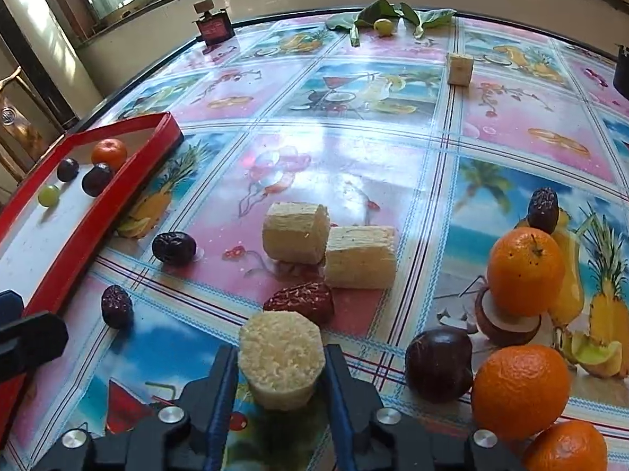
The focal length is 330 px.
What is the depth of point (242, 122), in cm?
24.6
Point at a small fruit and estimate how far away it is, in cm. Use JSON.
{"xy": [521, 387], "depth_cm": 7.3}
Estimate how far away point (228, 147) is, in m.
0.230
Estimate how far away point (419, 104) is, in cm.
20.4
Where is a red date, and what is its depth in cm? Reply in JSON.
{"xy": [312, 298], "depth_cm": 12.7}
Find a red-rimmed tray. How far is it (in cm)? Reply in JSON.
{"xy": [35, 250], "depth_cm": 23.9}
